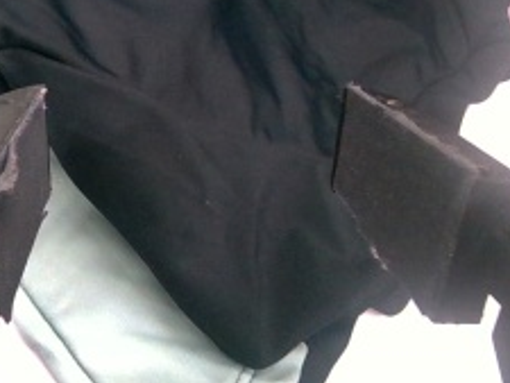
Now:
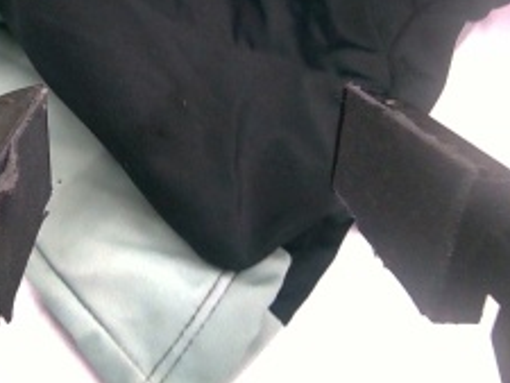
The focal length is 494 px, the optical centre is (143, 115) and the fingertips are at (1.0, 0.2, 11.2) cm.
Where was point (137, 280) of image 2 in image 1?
[160, 377]
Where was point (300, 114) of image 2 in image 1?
[316, 203]
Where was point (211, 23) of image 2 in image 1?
[232, 119]
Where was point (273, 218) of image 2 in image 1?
[292, 312]
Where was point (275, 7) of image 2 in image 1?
[289, 94]
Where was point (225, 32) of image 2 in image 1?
[244, 127]
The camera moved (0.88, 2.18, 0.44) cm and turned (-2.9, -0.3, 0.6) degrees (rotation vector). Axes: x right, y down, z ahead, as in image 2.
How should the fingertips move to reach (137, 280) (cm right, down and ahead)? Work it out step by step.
Same point in image 1: (160, 377)
Lens distortion: small
Without the rotation = (160, 377) rotated by (2.9, 0.3, -0.6) degrees = (165, 346)
Parallax in y = 346 − 280 = 66 px
Pixels from centre = 346 − 115 = 231 px
Depth = (focal length × move down − pixels from centre × move ahead) ÷ parallax = (494 × 2.18 − 231 × 0.44) ÷ 66 = (1076.92 − 101.64) ÷ 66 = 975.28 ÷ 66 = 14.8 cm
Right of the camera = (x − centre x) × depth ÷ focal length = (137 − 143) × 14.8 ÷ 494 = -0.2 cm
Down from the camera = (y − centre y) × depth ÷ focal length = (280 − 115) × 14.8 ÷ 494 = 4.9 cm
Offset = (right, down, depth) − fingertips = (-0.2, 4.9, 14.8) − (1.0, 0.2, 11.2) = (-1.2, 4.7, 3.6) cm
Between the fingers? no
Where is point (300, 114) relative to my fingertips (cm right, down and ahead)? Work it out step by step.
Same point in image 1: (316, 203)
Lens distortion: small
Without the rotation = (316, 203) rotated by (2.9, 0.3, -0.6) degrees = (318, 176)
Parallax in y = 176 − 114 = 62 px
Pixels from centre = 176 − 115 = 61 px
Depth = (focal length × move down − pixels from centre × move ahead) ÷ parallax = (494 × 2.18 − 61 × 0.44) ÷ 62 = (1076.92 − 26.84) ÷ 62 = 1050.08 ÷ 62 = 16.9 cm
Right of the camera = (x − centre x) × depth ÷ focal length = (300 − 143) × 16.9 ÷ 494 = 5.4 cm
Down from the camera = (y − centre y) × depth ÷ focal length = (114 − 115) × 16.9 ÷ 494 = 0.0 cm
Offset = (right, down, depth) − fingertips = (5.4, 0.0, 16.9) − (1.0, 0.2, 11.2) = (4.4, -0.2, 5.7) cm
Between the fingers? no
